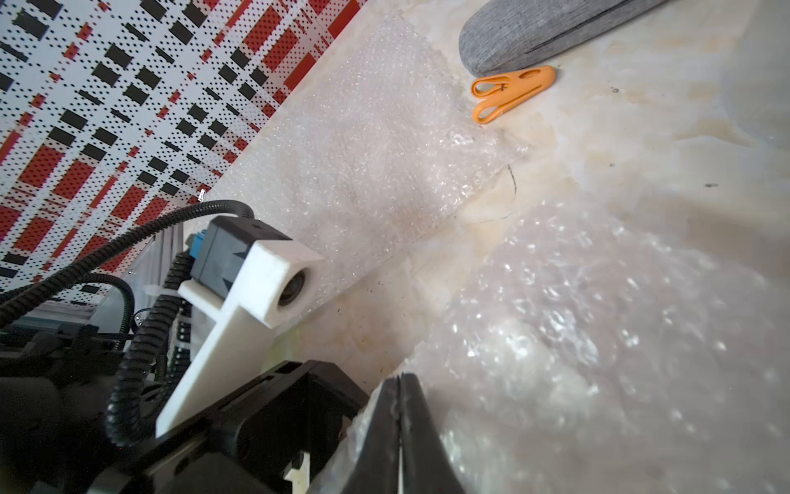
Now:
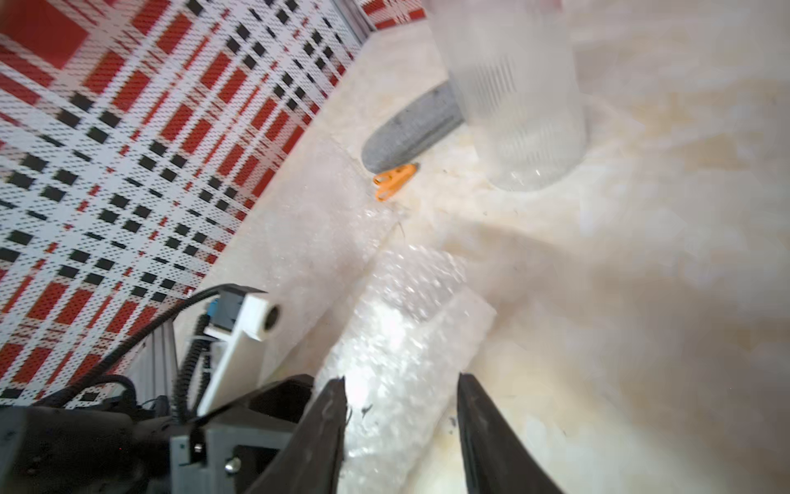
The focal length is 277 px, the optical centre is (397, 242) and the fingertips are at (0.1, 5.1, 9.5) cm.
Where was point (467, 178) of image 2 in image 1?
[669, 109]
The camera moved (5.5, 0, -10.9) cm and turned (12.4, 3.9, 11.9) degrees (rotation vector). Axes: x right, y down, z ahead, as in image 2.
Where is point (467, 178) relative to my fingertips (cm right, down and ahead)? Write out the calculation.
Same point in image 1: (669, 109)
Lens distortion: small
Corrected for the turn = (669, 109) rotated by (-12.4, -3.9, -11.9) degrees = (591, 139)
Disparity in x = 591 − 467 = 124 px
Pixels from centre = 591 − 397 = 194 px
Depth = (focal length × move right − pixels from centre × move ahead) ÷ disparity = (277 × 5.5 − 194 × (-10.9)) ÷ 124 = (1523.5 − (-2114.6)) ÷ 124 = 3638.1 ÷ 124 = 29.3 cm
Right of the camera ≈ 7.4 cm
Down from the camera ≈ -6.4 cm
From the fingertips = (right, down, depth) − fingertips = (7.4, -6.4, 29.3) − (0.1, 5.1, 9.5) = (7.3, -11.5, 19.8) cm
Between the fingers? no
